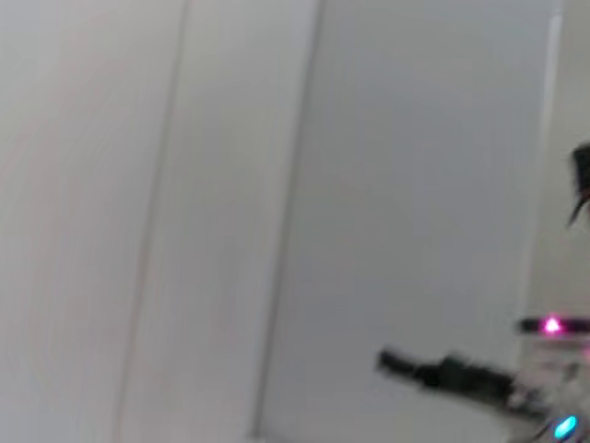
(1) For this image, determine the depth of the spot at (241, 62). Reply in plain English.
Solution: It's 74.5 cm away.
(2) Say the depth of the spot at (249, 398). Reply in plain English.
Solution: Roughly 90.1 cm from the viewpoint.
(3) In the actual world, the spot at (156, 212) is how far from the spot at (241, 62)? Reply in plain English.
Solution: Straight line: 25.9 cm.
